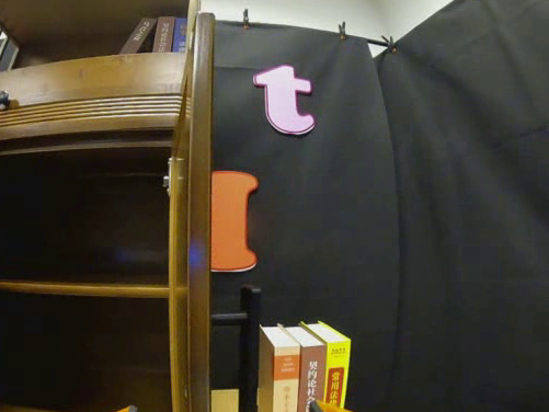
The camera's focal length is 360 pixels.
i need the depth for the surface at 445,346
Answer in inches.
33.7 inches
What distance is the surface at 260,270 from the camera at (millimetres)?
1005 millimetres
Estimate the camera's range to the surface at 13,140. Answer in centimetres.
42.1 centimetres
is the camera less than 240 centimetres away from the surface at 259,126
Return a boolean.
true
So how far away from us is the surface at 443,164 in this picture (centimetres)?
98.7 centimetres
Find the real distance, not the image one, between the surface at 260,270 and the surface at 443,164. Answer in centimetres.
66.8 centimetres
